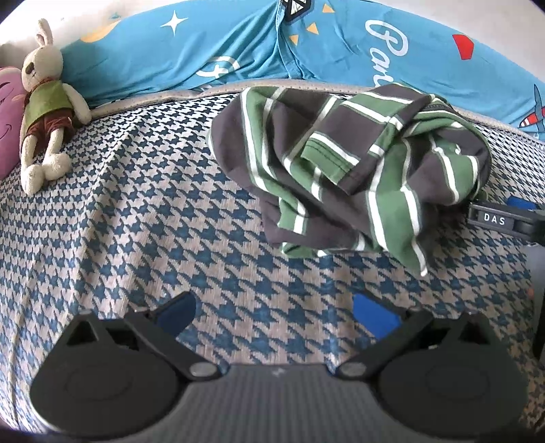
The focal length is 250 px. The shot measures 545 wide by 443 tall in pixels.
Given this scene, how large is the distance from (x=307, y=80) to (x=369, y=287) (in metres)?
0.34

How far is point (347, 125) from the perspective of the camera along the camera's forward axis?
7.70 inches

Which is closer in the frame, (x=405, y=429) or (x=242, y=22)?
(x=405, y=429)

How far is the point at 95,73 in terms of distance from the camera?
301mm

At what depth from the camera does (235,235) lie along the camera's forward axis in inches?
8.05

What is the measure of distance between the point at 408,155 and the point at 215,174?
0.18 meters

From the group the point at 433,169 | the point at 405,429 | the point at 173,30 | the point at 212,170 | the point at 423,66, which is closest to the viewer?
the point at 405,429

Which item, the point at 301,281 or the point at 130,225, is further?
the point at 130,225

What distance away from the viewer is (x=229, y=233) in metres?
0.21

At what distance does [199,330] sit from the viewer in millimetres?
160

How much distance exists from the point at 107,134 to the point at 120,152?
0.277ft

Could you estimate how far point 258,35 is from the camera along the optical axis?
0.31 m

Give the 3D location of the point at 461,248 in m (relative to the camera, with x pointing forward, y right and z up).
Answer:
(0.201, 0.176, -0.015)

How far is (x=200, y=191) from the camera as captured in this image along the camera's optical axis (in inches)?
9.09

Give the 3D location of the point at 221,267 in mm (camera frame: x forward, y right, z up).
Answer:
(189, -45, -26)

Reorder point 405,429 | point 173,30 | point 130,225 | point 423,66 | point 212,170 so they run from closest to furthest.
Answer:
1. point 405,429
2. point 130,225
3. point 212,170
4. point 173,30
5. point 423,66

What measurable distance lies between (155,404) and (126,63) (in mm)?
489

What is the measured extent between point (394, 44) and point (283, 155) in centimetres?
34.8

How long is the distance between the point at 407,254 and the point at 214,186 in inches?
7.03

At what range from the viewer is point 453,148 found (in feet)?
0.59

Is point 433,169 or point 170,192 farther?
point 170,192

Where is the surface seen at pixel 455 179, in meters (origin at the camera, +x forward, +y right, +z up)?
(0.161, 0.138, 0.043)

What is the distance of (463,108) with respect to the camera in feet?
1.19
